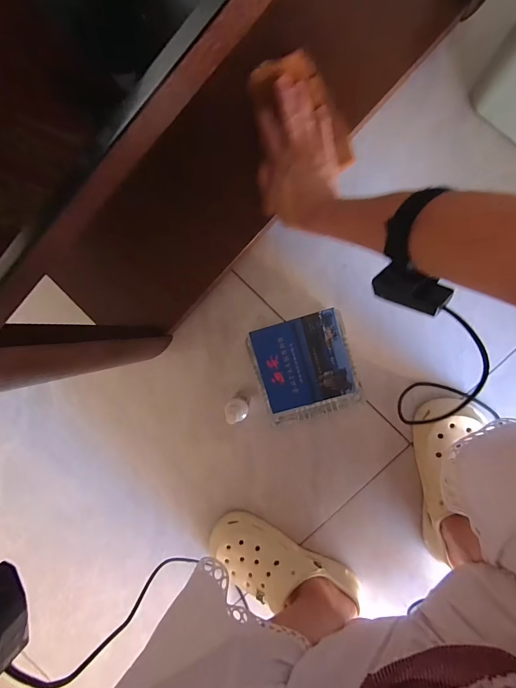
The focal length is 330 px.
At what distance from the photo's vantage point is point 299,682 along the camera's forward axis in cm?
28.8

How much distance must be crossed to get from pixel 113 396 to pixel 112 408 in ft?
0.08

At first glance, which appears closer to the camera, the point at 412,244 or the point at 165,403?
the point at 412,244

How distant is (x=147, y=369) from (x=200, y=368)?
3.50 inches

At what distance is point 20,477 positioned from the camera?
0.60 m

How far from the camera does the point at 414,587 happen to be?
1.767ft

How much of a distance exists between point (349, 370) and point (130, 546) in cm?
49.9

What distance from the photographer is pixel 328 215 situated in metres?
0.36

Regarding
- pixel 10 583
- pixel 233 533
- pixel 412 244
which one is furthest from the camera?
pixel 233 533

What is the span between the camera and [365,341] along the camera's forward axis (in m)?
0.55

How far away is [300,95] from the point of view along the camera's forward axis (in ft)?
1.36

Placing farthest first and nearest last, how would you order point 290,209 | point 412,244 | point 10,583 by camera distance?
point 290,209 > point 412,244 > point 10,583

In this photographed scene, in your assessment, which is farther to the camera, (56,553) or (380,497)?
(56,553)

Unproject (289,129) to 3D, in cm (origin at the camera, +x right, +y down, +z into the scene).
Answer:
(3.8, -25.9, 41.4)

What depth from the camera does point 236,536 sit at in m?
0.52

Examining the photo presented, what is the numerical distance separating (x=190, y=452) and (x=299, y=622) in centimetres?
28.7

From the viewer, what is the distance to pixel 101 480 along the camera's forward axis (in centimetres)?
60.6

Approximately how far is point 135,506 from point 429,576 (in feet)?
1.68

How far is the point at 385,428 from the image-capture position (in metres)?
0.54

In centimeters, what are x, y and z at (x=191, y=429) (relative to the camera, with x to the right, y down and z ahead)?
(-11.5, 14.7, 57.2)

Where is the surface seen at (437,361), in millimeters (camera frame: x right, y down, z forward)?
(275, 27, 515)

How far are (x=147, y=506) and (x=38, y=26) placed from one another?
63.4cm

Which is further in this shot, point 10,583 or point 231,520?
point 231,520
